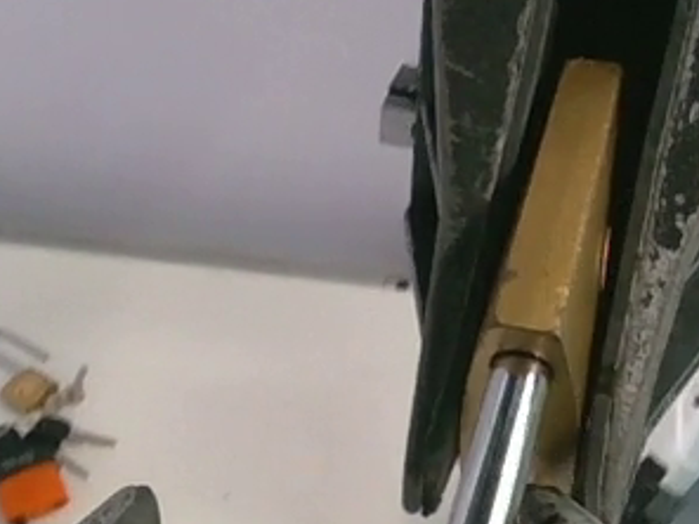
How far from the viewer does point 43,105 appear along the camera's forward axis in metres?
0.79

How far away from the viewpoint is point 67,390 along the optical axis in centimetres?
70.0

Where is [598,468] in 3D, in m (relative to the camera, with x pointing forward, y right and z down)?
(0.136, 0.034, 0.028)

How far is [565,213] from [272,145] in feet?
2.19

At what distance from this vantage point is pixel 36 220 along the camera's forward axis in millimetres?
865

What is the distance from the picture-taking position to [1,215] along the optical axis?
34.15 inches

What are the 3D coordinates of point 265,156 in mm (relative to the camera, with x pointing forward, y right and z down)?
(795, -64, -78)

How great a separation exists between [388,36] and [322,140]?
100 mm

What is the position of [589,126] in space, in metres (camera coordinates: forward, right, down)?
(0.141, 0.033, -0.018)

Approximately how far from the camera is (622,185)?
14.4 cm

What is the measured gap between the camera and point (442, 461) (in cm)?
14.4

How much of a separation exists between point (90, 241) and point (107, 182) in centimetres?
6.8

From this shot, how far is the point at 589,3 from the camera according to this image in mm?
149

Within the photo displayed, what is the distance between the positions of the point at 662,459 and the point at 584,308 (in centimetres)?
37.0

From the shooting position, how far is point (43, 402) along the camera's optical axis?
0.69 meters

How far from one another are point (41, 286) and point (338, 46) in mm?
287

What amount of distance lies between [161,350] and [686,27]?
62.9 centimetres

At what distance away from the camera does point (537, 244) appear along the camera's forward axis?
129mm
